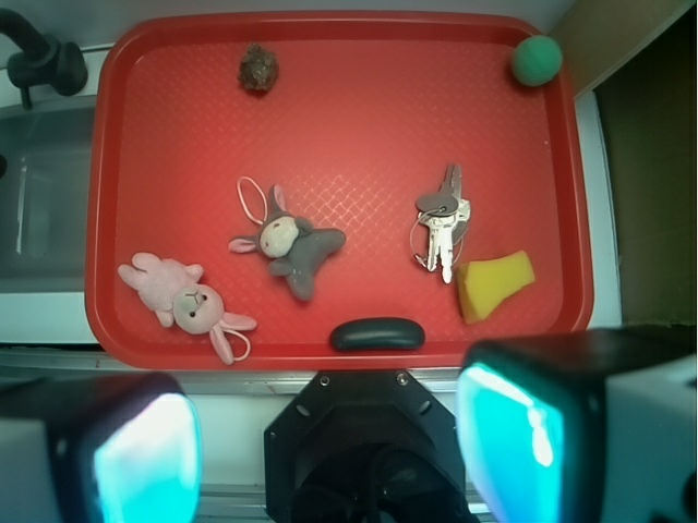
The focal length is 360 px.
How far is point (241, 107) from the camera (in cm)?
30.0
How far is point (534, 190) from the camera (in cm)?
29.4
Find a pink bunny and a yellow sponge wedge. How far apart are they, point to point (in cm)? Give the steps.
Pink bunny: at (180, 302), depth ≈ 25.4 cm
Yellow sponge wedge: at (495, 286), depth ≈ 27.4 cm
Difference in the image plane ≈ 23.4 cm
Depth difference = 27.4 - 25.4 = 2.0 cm
Distance = √(difference in the image plane² + depth difference²) = √(23.4² + 2.0²) = 23.5 cm
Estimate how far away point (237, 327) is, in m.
0.272
